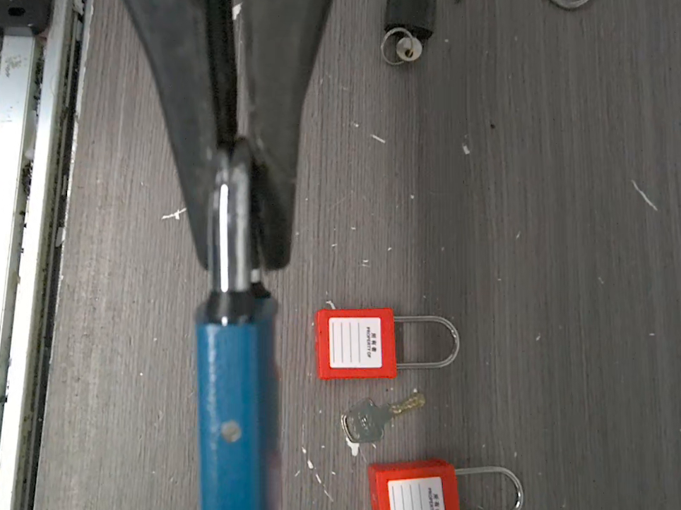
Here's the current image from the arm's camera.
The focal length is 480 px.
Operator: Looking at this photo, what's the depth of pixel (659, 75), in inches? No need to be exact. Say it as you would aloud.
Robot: Fifteen inches
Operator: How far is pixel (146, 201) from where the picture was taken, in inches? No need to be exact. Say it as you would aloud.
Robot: Twelve inches
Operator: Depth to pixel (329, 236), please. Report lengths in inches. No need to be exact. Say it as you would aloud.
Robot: Twelve inches
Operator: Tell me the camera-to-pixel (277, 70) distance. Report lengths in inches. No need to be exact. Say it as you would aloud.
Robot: Three inches
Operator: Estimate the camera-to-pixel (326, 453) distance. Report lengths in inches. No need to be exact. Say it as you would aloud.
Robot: Eleven inches
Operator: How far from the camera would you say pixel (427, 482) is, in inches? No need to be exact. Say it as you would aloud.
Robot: Eleven inches
